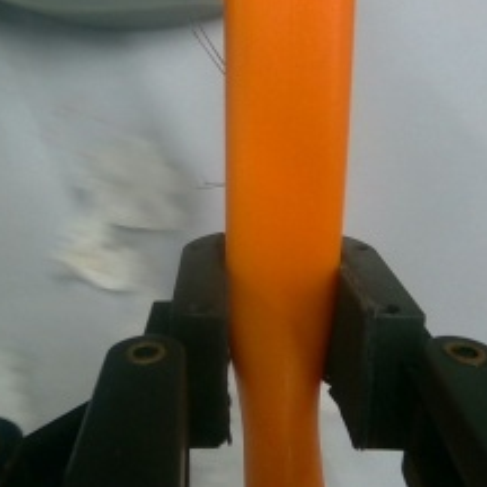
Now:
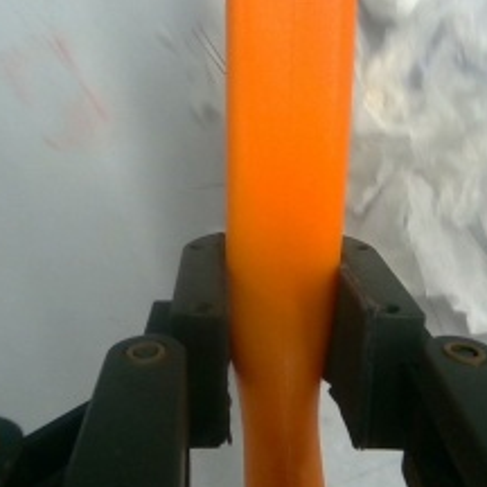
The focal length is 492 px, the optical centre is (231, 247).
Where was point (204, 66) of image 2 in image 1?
[33, 356]
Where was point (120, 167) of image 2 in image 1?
out of view
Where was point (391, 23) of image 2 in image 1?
hidden
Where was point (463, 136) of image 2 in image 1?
hidden
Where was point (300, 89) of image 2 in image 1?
moved
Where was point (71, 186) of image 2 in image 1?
out of view
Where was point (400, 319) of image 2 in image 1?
on the gripper
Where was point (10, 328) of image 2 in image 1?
out of view
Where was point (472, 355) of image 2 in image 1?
on the gripper
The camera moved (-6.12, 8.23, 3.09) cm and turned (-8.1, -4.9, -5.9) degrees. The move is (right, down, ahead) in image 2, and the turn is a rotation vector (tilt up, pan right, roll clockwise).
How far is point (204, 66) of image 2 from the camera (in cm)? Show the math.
Match in image 1: (33, 356)
Lens distortion: small
Corrected for the turn = (33, 356) rotated by (8.1, 4.9, 5.9) degrees = (77, 265)
Disparity in y = 265 − 66 = 199 px
Pixels from centre = 265 − 247 = 18 px
Depth = (focal length × move down − pixels from centre × move ahead) / disparity = (492 × 8.23 − 18 × 3.09) / 199 = (4049.16 − 55.62) / 199 = 3993.54 / 199 = 20.1 cm
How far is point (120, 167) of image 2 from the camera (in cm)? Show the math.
Match in image 1: out of view, so can't triangulate
Estimated depth ≈ 18.9 cm
